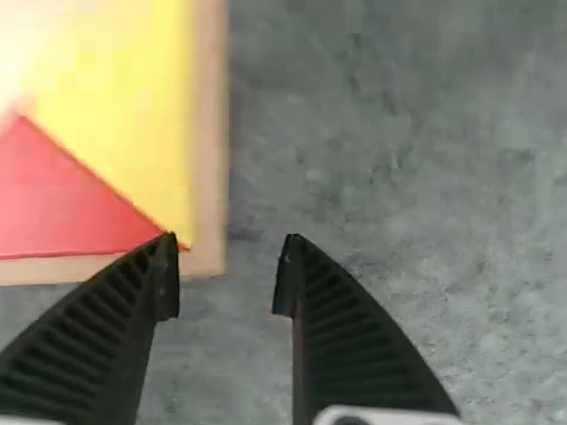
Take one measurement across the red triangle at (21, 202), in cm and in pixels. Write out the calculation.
True span ≈ 4.8 cm
Opposite edges: (17, 116), (24, 255)
Span in pixels = √((24 - 17)² + (255 - 116)²) = 139 px
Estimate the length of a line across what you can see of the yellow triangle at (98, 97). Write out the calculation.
True span ≈ 4.9 cm
Opposite edges: (35, 97), (191, 97)
Span in pixels = 191 - 35 = 156 px
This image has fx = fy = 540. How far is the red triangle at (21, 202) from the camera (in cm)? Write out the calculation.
Depth = focal length · true span / span in pixels = 540 · 4.8 / 139 = 18.6 cm
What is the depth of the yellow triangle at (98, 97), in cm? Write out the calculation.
Depth = focal length · true span / span in pixels = 540 · 4.9 / 156 = 17.0 cm
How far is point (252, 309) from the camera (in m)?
0.194
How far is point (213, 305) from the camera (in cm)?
19.3
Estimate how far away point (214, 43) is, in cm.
16.7
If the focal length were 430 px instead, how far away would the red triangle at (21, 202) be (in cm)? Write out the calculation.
Depth = focal length · true span / span in pixels = 430 · 4.8 / 139 = 14.8 cm
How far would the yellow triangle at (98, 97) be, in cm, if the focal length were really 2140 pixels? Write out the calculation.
Depth = focal length · true span / span in pixels = 2140 · 4.9 / 156 = 67.2 cm
